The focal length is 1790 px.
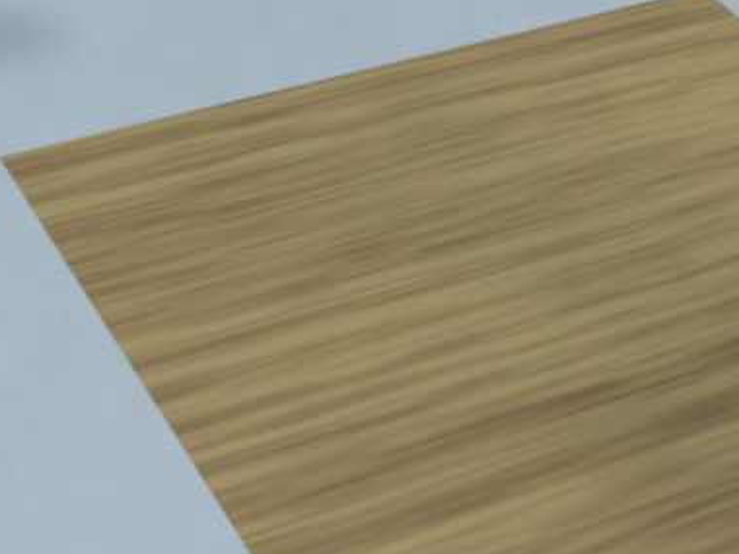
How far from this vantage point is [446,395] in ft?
1.870

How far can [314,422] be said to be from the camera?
554 millimetres

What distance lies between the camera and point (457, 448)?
553 millimetres

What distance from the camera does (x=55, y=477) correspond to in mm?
525

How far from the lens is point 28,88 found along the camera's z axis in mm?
673
